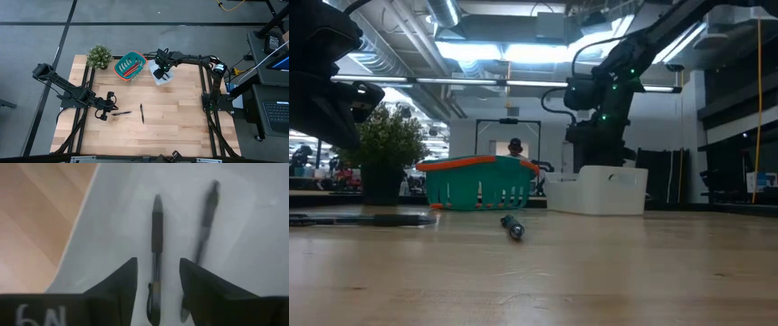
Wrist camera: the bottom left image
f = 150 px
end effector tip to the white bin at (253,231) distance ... 3.9 inches
